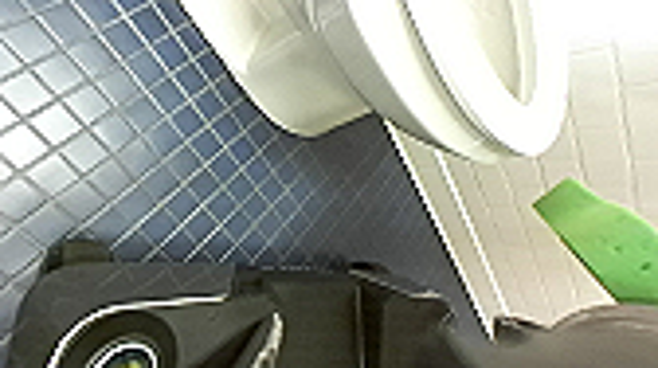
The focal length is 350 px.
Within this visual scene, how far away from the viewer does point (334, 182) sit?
82.2 cm

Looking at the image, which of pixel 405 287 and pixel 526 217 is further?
pixel 526 217

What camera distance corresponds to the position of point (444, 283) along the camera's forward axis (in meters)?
1.127

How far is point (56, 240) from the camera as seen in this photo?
49.3 centimetres

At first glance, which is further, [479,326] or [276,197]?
[479,326]

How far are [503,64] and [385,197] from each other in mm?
463

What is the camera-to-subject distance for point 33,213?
47.6cm

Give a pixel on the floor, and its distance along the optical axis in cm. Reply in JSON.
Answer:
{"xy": [119, 119], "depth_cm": 54.0}

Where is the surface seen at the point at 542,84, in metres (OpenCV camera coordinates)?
(0.309, -0.154, 0.493)

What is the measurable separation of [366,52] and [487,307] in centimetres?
118.7

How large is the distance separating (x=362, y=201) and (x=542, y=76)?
47.9 cm

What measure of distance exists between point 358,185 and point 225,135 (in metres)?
0.359

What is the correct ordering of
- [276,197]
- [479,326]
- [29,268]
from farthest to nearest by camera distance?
[479,326] > [276,197] > [29,268]

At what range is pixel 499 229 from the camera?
3.204 ft

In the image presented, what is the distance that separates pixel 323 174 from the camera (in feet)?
2.621

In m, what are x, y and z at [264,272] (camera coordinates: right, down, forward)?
(-0.086, 0.114, 0.509)

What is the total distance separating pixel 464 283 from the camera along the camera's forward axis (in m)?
1.206

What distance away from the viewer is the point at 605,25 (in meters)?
0.544
